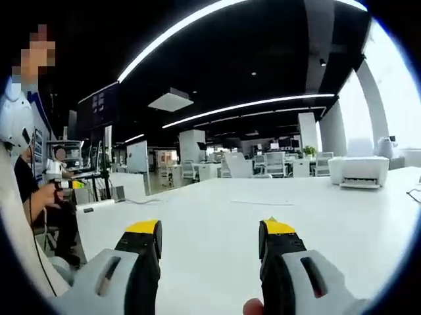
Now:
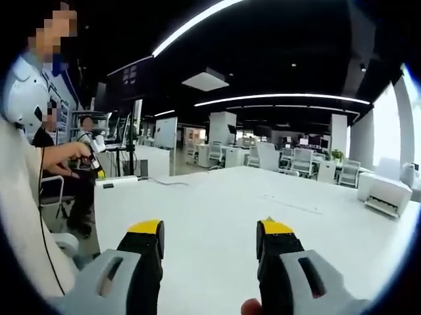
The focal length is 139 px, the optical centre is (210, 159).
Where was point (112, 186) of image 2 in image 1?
[92, 209]
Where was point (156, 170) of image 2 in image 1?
[133, 194]
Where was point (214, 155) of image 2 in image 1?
[188, 173]
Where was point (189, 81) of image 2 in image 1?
[154, 103]
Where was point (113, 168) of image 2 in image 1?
[91, 196]
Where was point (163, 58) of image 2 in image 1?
[128, 82]
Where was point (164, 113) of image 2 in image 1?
[134, 138]
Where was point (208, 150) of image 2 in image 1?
[181, 170]
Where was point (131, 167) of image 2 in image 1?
[108, 194]
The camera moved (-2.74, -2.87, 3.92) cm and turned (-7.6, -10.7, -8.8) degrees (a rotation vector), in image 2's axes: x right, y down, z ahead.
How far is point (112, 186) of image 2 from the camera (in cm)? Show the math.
Match in image 1: (92, 209)
Lens distortion: too large to triangulate
Depth by eye ≈ 48.7 cm
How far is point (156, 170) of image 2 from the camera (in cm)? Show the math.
Match in image 1: (133, 194)
Lens distortion: too large to triangulate
Depth by eye ≈ 210.5 cm
